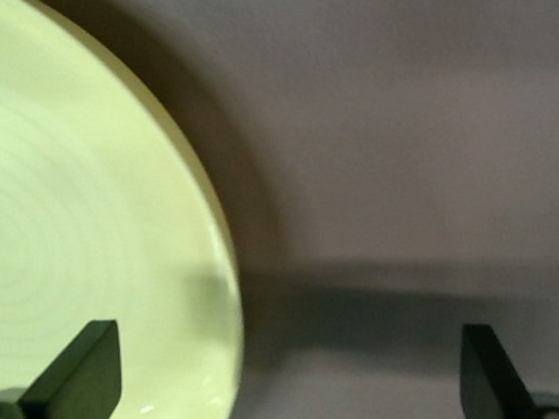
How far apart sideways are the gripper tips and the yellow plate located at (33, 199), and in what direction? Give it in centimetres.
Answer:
7.6 cm left
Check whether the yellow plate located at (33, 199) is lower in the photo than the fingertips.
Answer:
no
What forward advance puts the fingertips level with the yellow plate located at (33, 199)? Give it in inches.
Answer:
0.3 in
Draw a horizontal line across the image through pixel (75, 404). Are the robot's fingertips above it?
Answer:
yes
